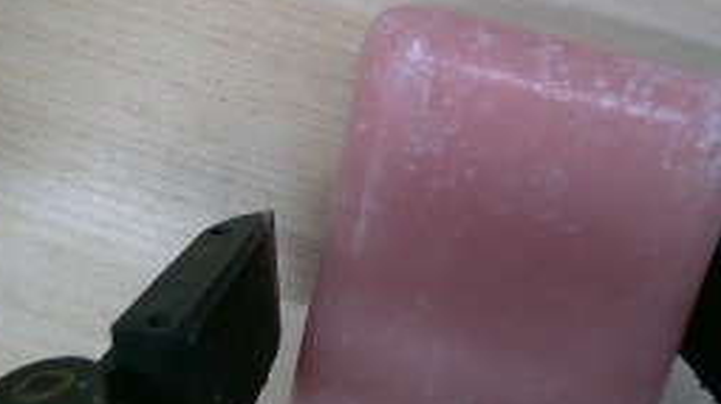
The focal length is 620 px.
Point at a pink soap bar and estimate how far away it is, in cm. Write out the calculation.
Location: (544, 156)
Edge pixels: (324, 246), (680, 335)
Span in the image = √((680 − 324)² + (335 − 246)²) = 367 px
Real span ≈ 5.0 cm
Depth = focal length × real span ÷ span in the image = 620 × 5.0 ÷ 367 = 8.4 cm
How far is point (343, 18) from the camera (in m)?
0.104
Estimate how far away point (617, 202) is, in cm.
7.9
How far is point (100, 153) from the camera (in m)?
0.111
